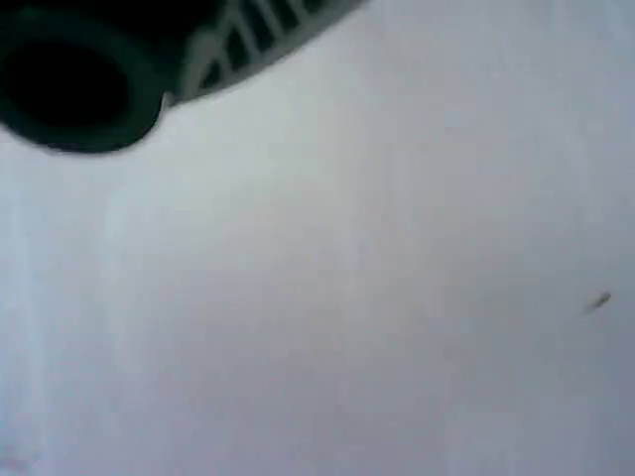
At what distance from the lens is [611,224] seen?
0.21m

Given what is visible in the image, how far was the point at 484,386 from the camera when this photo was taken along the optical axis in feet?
0.74

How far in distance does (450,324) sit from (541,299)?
0.04 m

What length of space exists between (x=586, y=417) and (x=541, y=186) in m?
0.12

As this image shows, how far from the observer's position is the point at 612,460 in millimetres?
219

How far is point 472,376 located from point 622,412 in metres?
0.07

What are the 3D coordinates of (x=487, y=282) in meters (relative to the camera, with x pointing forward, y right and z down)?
(0.219, 0.085, 0.025)

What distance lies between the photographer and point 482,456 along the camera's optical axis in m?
0.23

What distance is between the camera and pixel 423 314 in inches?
8.84

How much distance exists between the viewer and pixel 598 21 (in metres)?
0.20

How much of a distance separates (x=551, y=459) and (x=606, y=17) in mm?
209

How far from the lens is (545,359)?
0.22m

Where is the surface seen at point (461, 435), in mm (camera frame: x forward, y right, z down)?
(228, 76, 103)

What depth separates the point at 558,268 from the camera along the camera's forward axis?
21.3 centimetres
